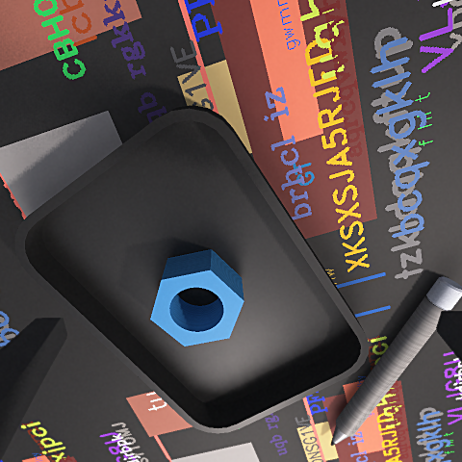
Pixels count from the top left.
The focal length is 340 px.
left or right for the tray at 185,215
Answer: Left.
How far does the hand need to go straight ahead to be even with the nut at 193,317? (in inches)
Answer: 2.5 inches.
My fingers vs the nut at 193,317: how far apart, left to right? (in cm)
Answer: Left 2.3 centimeters.
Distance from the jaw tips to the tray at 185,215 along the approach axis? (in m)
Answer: 0.074 meters.
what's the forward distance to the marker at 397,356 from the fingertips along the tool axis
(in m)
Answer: 0.066 meters.
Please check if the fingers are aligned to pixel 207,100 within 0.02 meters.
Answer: No.
